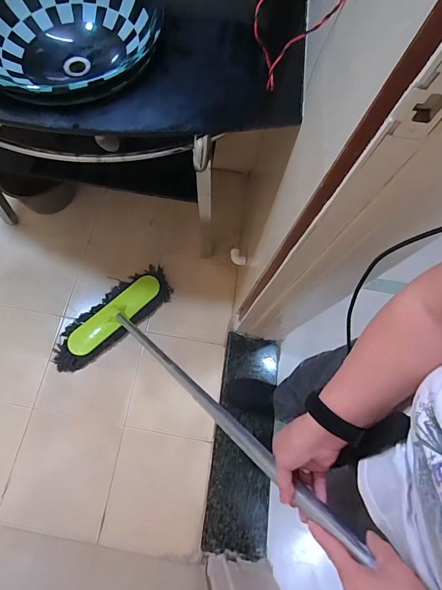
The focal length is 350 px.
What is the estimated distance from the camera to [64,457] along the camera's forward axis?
1.134 meters

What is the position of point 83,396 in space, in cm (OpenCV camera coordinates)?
(-46.1, 31.6, 119.4)

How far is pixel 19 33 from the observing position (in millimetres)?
657

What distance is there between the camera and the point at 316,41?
0.539 m

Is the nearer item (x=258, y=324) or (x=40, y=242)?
(x=258, y=324)

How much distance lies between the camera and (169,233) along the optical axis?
1.327 m

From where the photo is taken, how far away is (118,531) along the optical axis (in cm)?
111.3

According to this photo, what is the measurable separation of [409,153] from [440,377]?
21.8cm

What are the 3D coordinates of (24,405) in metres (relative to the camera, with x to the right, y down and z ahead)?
(-0.643, 0.340, 1.162)

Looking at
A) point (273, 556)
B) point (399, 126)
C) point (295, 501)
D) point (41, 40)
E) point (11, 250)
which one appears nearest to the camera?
point (399, 126)

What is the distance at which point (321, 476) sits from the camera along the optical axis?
50.7cm

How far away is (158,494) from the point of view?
1160 mm

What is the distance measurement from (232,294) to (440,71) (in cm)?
115.1

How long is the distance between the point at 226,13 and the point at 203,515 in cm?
142.0

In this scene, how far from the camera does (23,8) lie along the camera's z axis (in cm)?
64.5

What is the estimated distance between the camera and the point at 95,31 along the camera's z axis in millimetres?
661

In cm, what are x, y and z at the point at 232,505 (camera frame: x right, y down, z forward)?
(2.7, 60.7, 117.4)

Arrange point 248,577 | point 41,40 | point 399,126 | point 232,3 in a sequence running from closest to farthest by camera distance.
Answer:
point 399,126, point 41,40, point 232,3, point 248,577

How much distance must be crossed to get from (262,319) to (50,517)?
84.2 centimetres

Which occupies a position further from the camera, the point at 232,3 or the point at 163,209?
the point at 163,209

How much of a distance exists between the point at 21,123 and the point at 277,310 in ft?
2.451

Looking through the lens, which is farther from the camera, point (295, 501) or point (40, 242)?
point (40, 242)

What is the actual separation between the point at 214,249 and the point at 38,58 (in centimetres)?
87.6
